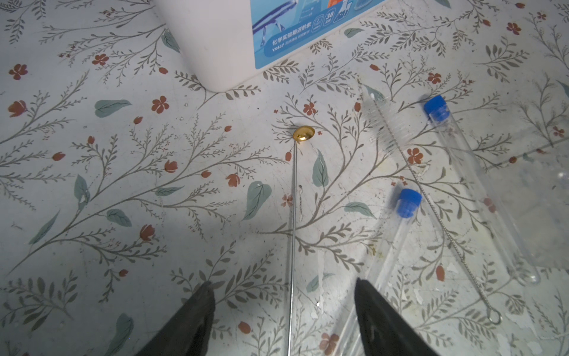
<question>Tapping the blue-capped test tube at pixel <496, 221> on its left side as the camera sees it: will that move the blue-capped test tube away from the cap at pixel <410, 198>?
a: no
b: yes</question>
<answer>b</answer>
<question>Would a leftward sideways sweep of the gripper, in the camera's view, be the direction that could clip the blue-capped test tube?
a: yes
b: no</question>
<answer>b</answer>
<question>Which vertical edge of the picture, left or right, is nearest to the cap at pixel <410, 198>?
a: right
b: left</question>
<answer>a</answer>
